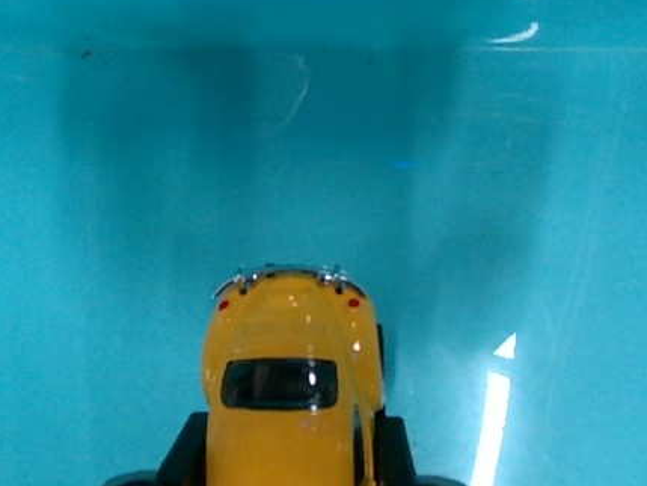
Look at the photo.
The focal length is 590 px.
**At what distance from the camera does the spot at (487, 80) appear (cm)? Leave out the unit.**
15.4

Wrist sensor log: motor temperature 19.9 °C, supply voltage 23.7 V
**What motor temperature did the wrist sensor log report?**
The motor temperature was 19.9 °C.

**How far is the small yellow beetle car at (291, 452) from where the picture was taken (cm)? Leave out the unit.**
12.9

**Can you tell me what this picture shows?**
A yellow toy Beetle-style car is seen from above and behind, between dark gripper fingers, against a shiny turquoise surface.

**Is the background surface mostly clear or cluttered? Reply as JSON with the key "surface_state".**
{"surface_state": "clear"}

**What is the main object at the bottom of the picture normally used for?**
Playing with, or display

